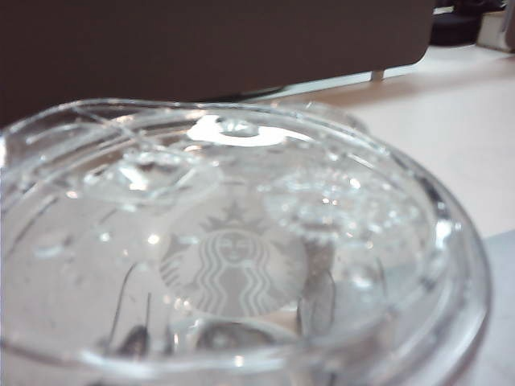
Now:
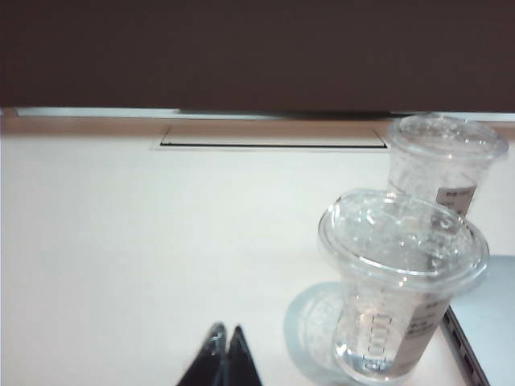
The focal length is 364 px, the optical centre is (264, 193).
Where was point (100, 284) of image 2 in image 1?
out of view
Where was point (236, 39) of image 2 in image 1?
[9, 31]
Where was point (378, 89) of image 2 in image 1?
[220, 69]
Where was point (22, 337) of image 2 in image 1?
out of view
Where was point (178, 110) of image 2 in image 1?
out of view
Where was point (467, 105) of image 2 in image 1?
[319, 72]
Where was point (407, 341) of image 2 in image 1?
out of view
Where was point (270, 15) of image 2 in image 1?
out of view
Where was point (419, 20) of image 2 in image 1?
out of view
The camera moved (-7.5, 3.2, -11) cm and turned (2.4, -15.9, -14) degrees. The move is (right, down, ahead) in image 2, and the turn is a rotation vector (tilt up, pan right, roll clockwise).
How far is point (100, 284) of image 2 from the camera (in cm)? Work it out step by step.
Same point in image 1: out of view, so can't triangulate
Depth ≈ 32.6 cm
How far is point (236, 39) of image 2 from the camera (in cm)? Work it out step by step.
Same point in image 1: (9, 31)
Lens distortion: small
Corrected for the turn = (9, 31) rotated by (-2.4, 15.9, 14) degrees = (177, 29)
Shift in x = 177 - 236 = -59 px
Pixels from centre = 177 - 264 = -87 px
Depth = (focal length × move right - pixels from centre × move ahead) / shift = (364 × (-7.5) - (-87) × (-11)) / (-59) = (-2730 - 957) / (-59) = -3687 / (-59) = 62.5 cm
